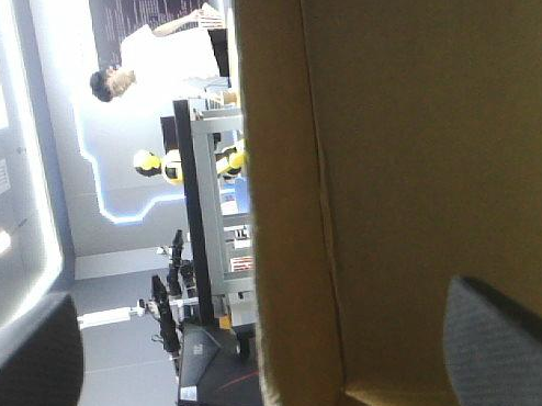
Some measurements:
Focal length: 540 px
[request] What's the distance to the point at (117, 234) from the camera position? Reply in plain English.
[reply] I'd say 4.7 m.
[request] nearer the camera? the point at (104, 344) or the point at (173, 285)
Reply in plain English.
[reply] It looks like the point at (173, 285) is nearer.
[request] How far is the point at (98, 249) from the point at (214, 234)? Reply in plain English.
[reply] Just about 3.4 m.
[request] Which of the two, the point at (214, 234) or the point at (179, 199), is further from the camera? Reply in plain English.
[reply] It would be the point at (179, 199).
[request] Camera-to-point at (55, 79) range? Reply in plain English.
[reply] About 4.3 m.
